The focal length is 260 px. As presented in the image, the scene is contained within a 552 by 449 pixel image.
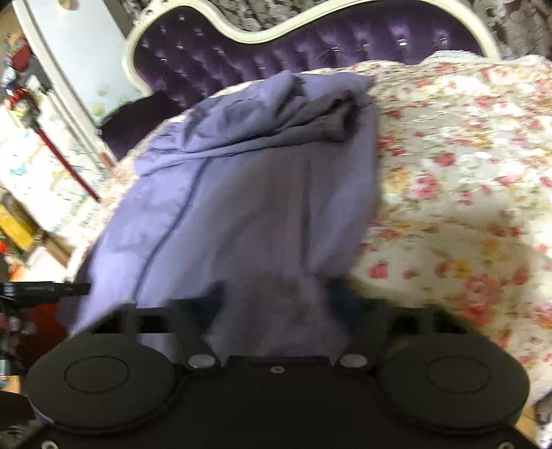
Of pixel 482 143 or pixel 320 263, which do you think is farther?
pixel 482 143

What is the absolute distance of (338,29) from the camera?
1.571ft

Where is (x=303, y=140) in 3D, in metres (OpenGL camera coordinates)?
(0.026, 0.095, -0.270)

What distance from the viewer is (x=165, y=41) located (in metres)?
0.738

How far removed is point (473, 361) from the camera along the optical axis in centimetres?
4.5

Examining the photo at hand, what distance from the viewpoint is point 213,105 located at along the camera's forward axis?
439mm

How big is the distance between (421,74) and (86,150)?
156.8 centimetres

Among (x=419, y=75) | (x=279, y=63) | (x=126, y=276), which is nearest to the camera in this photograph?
(x=126, y=276)

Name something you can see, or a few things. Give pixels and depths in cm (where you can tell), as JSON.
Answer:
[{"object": "tufted purple headboard", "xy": [311, 38], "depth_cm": 54.2}, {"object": "cluttered white cabinet", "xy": [52, 114]}]

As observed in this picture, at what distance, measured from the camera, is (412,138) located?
0.773 ft

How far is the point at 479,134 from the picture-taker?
198 mm

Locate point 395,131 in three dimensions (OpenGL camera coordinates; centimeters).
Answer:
(13.1, 10.9, -25.6)

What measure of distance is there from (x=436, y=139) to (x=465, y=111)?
0.083 metres

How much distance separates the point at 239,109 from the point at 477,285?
363mm

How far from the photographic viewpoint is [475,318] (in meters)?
0.088

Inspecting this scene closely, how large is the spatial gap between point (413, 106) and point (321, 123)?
136mm

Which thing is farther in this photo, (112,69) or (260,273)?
(112,69)

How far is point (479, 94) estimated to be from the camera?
239mm
